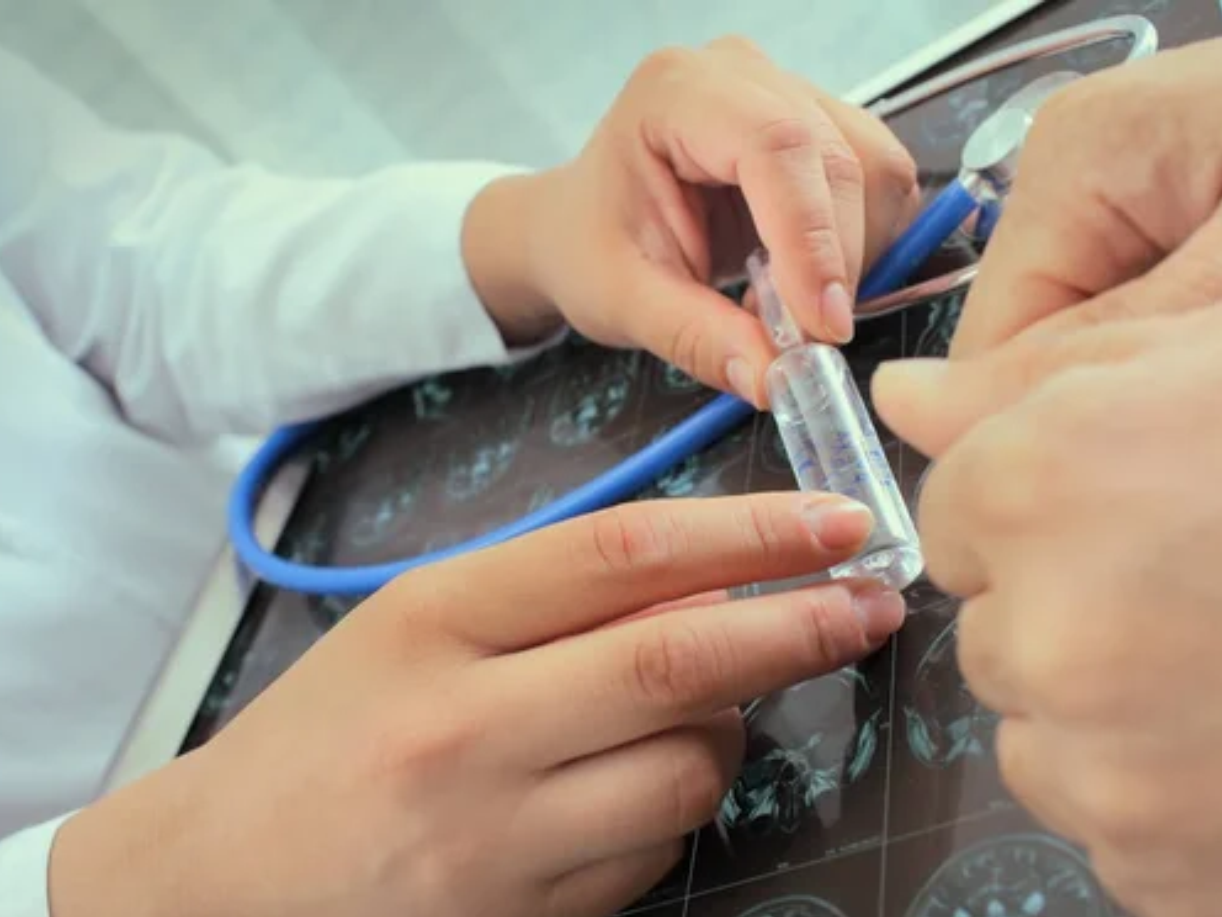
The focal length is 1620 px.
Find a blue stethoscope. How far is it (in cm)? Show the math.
Location: (730, 415)
Edges: (272, 585), (1151, 45)
Size in the image = √((1151 - 272)² + (585 - 45)²) = 1032 px
Physical size ≈ 27.0 cm
Depth = focal length × physical size / size in the image = 1620 × 27.0 / 1032 = 42.4 cm
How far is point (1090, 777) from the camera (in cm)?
24.7
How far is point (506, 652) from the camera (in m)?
0.35
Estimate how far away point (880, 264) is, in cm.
42.6
